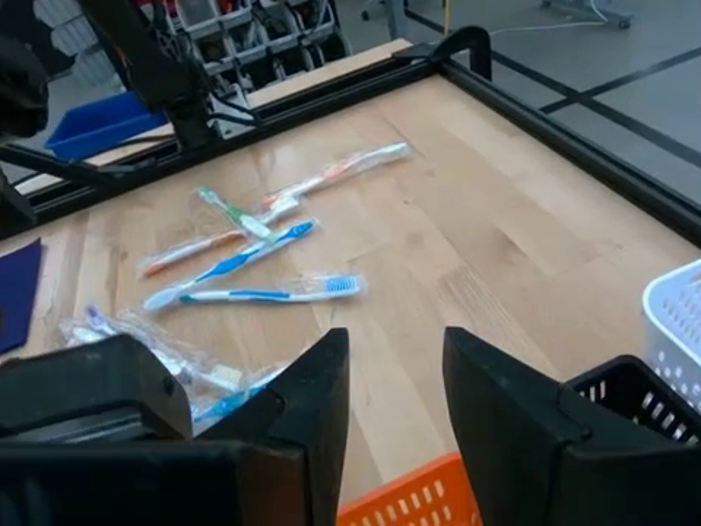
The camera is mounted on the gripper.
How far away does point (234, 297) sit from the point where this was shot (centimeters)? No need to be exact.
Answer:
Roughly 44 cm.
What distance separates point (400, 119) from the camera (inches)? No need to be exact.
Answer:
Around 25 in.
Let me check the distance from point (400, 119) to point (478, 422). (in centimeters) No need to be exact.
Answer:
It's about 59 cm.
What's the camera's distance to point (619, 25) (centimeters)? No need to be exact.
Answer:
Somewhere near 259 cm.
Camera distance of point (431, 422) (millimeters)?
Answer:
The camera is 317 mm from point (431, 422).
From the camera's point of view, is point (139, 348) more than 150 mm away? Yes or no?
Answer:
no
